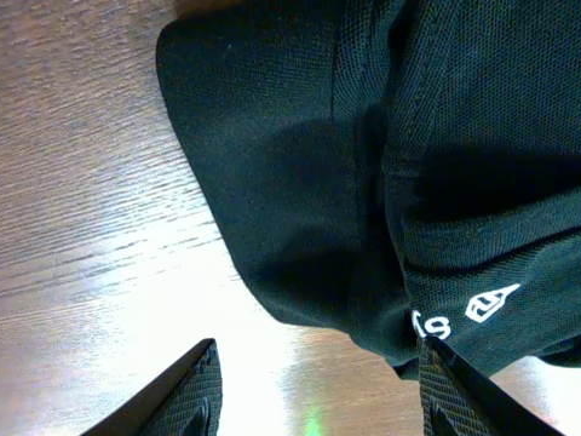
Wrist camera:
Say which is more distant from the camera: point <447, 366> or point <500, 122>. point <500, 122>
Is point <217, 23> more distant from the camera than 0.07 meters? yep
Say the depth of point <270, 240>. 0.176 meters
Which is at a greater distance from the camera, point <317, 299> or point <45, 21>? point <317, 299>
Tell me the distance between the camera and point <139, 30>. 0.127 meters
How far does point <45, 21> sit from point <217, 23>? 0.058 meters
In the actual world, point <317, 299> is how far from point <447, 366>? 0.103 meters
